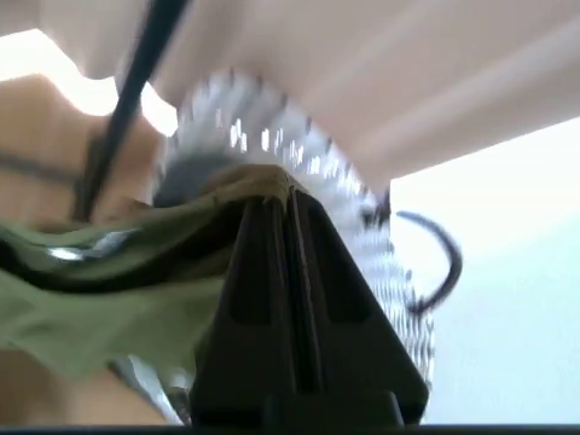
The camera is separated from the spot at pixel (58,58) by 26.6 in.
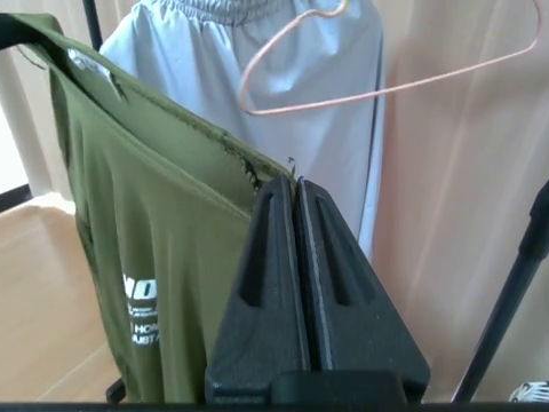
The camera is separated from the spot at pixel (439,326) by 33.1 in.
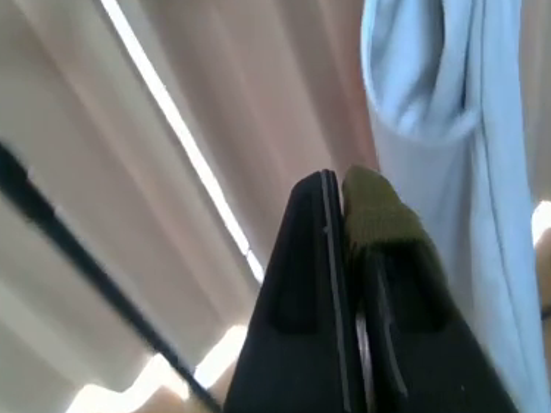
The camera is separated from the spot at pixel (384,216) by 4.3 in.
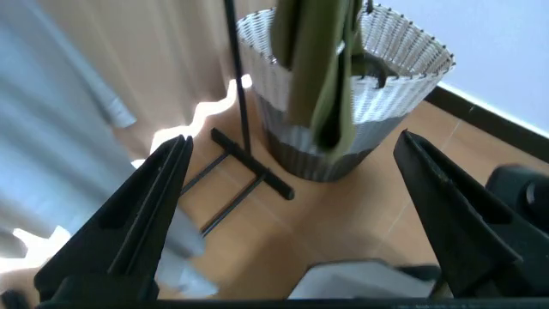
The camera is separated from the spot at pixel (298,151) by 33.4 in.
